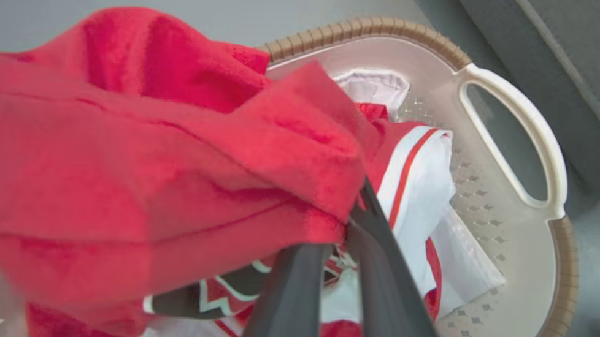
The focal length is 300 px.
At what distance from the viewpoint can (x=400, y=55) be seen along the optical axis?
8.85 inches

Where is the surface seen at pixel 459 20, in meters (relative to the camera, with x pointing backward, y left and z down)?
(-0.400, -0.227, -0.213)

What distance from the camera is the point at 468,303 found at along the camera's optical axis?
0.21 meters

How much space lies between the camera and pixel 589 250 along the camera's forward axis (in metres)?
0.36

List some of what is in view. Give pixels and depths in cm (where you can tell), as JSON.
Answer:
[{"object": "red clothing", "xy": [153, 147]}, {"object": "basket", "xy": [542, 263], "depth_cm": 17.4}]

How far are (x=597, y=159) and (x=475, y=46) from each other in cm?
21.3

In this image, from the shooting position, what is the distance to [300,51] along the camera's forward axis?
0.677ft

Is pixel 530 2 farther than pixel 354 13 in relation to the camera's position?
No

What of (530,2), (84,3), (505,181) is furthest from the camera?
(84,3)

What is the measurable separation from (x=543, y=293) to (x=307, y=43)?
0.733 feet

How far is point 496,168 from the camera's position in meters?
0.21

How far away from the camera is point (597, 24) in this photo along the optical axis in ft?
0.71

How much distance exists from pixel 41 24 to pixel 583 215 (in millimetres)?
714

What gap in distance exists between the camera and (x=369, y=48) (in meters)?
0.23

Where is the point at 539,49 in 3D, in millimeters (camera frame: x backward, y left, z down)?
(-270, -241, -121)

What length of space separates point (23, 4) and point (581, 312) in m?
0.78

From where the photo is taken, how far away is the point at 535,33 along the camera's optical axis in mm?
264

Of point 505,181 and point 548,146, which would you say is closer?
point 548,146
